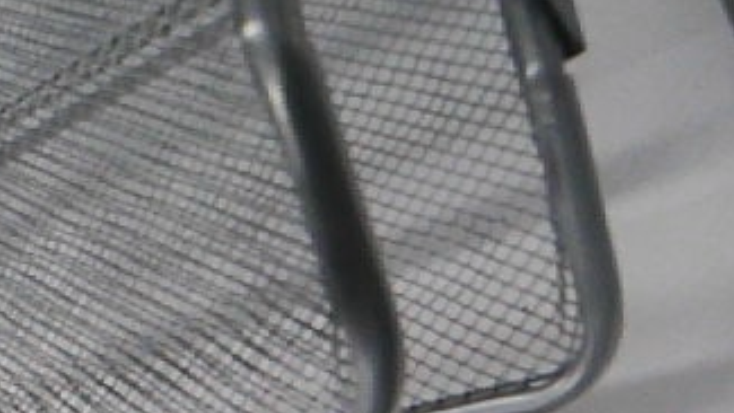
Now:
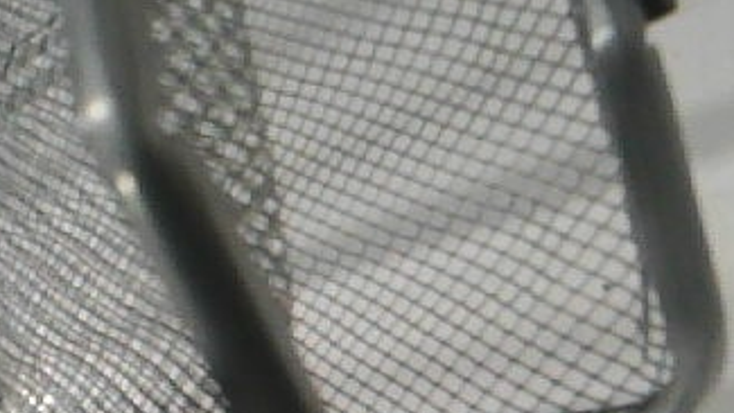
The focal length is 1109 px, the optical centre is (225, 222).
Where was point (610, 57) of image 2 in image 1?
[539, 83]
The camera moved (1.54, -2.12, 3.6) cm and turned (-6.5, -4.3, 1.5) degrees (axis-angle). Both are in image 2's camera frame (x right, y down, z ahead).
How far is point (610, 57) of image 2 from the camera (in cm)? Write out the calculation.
Match in image 1: (539, 83)
Lens distortion: small
With the camera's turn undone = (539, 83) rotated by (6.5, 4.3, -1.5) degrees = (633, -62)
Disparity in y = -62 - 57 = -119 px
Pixels from centre = -62 - 222 = -284 px
Depth = (focal length * move down - pixels from centre * move ahead) / disparity = (1109 * (-2.12) - (-284) * 3.6) / (-119) = (-2351.08 - (-1022.4)) / (-119) = -1328.68 / (-119) = 11.2 cm
